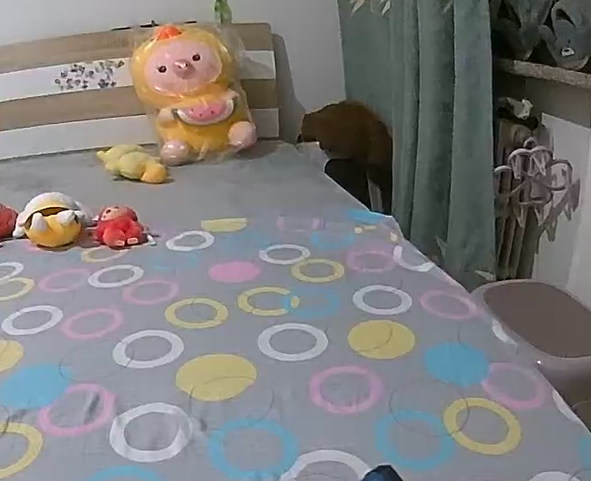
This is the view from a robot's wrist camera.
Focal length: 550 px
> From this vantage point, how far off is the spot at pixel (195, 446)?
Approx. 0.60 meters
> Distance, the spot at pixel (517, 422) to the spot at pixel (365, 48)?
Approx. 1.65 meters
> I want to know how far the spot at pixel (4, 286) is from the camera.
Approx. 0.98 meters
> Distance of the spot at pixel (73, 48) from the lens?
Approx. 1.98 meters
